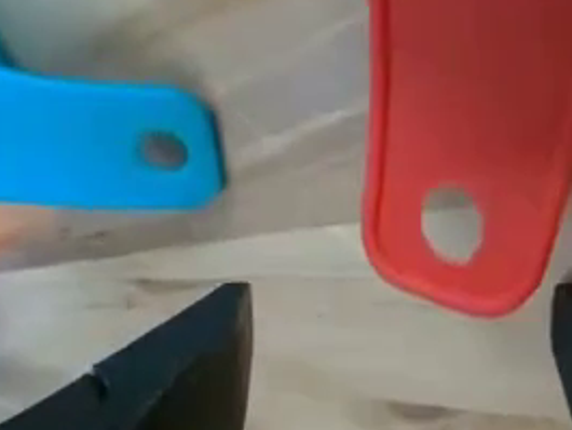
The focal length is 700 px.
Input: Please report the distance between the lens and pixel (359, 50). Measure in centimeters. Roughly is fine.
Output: 10 centimeters.
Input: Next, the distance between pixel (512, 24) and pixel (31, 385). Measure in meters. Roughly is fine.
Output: 0.27 meters.
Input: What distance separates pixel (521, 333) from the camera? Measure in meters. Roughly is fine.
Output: 0.11 meters.
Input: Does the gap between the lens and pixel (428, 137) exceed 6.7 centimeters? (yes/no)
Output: Yes.
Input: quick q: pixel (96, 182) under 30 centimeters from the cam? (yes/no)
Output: Yes.
